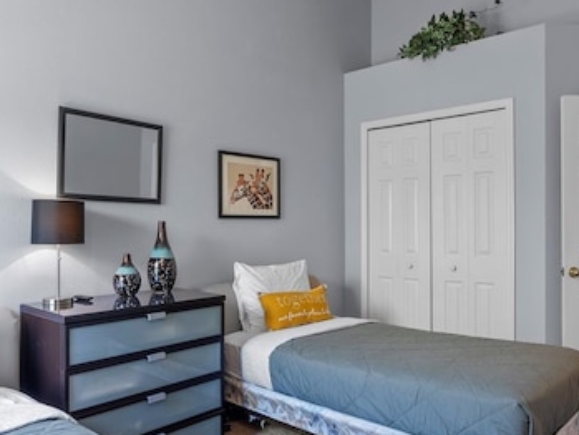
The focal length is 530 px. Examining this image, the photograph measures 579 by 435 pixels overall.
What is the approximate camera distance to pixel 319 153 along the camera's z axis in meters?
4.53

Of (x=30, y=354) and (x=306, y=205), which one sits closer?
(x=30, y=354)

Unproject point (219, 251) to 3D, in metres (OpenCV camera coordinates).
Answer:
(-0.48, 0.25, 3.90)

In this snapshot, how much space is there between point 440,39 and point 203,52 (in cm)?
176

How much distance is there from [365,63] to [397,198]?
4.65 feet

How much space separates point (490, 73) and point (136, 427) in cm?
320

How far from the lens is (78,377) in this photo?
259 centimetres

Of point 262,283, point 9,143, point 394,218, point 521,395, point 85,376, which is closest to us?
point 521,395

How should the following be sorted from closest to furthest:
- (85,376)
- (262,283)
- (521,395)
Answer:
(521,395)
(85,376)
(262,283)

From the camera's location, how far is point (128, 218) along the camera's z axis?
11.4 feet

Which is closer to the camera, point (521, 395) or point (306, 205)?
point (521, 395)

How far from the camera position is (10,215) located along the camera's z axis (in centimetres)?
308

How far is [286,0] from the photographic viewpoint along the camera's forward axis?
431 cm

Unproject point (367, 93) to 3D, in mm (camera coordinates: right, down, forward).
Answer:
(685, -1063, 4532)

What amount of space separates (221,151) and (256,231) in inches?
25.8

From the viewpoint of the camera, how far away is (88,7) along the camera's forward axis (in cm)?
337

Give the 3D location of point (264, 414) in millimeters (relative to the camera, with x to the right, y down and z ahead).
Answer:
(-136, 1171, 3174)

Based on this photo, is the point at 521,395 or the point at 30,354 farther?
the point at 30,354

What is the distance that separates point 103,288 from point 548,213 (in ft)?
9.58

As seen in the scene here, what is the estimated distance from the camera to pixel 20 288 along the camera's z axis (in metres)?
3.10

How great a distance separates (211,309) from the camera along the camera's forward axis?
3091mm

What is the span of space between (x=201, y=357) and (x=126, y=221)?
3.36ft

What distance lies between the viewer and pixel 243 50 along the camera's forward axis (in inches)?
160
